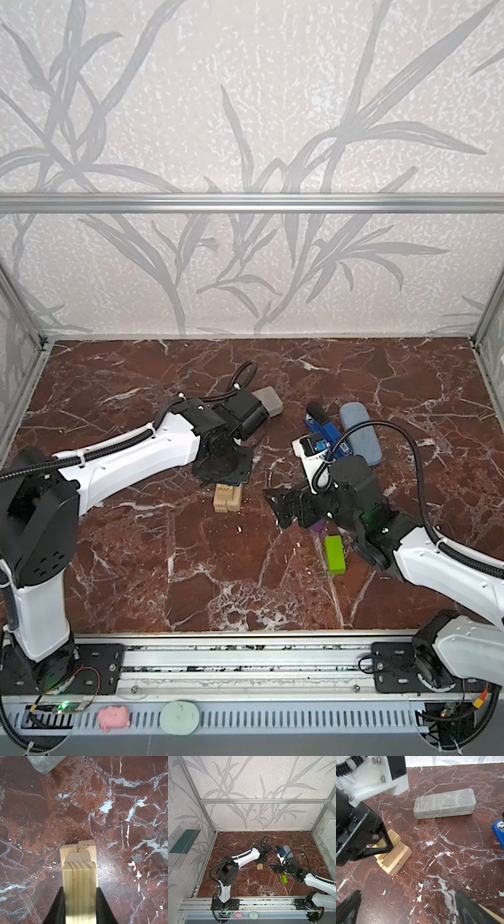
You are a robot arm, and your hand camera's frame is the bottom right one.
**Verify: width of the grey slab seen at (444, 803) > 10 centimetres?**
No.

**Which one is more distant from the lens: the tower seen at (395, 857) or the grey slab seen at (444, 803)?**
The grey slab is farther.

